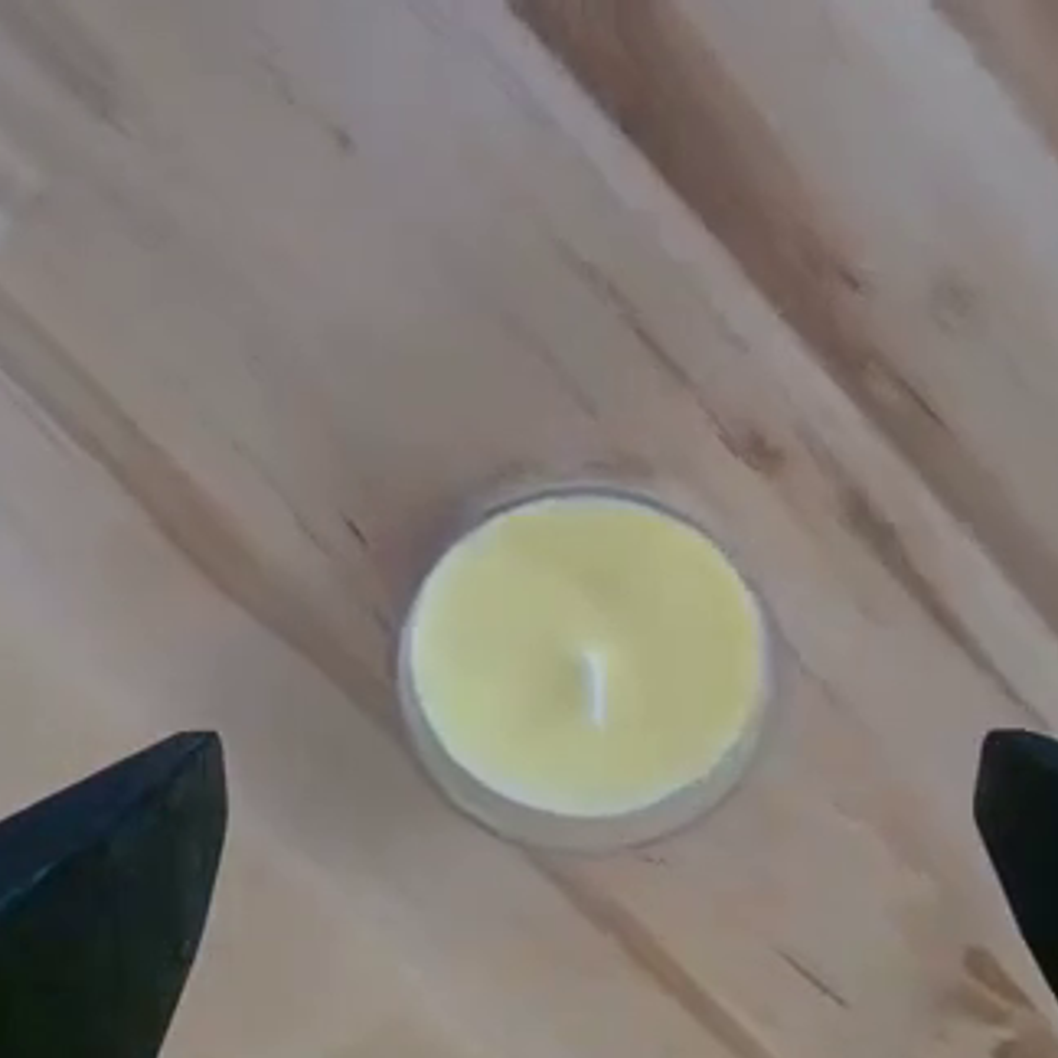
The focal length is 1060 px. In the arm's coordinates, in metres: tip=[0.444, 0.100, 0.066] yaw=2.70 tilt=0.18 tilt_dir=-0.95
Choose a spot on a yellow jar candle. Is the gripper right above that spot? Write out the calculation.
Yellow jar candle: at (586, 664)
Going straight down, the gripper lands at: (641, 656)
Gap right in the image ~ -0.008 m
Gap up in the image ~ -0.002 m
Image right, in the arm's axes = (cos(yaw), sin(yaw)) = (cos(2.70), sin(2.70)) = (-0.904, 0.427)
Image up, in the arm's axes = (-sin(yaw), cos(yaw)) = (-0.427, -0.904)
Move = gap right * image right + gap up * image up = -0.008 * (-0.904, 0.427) + (-0.002) * (-0.427, -0.904) = (0.008, -0.002) m
New position = tip + move = (0.444, 0.100) + (0.008, -0.002) = (0.452, 0.098) m
Distance to move = sqrt(0.008**2 + (-0.002)**2) = 0.008 m
Lined up (within 0.02 m)? 0.008 < 0.02, so yes
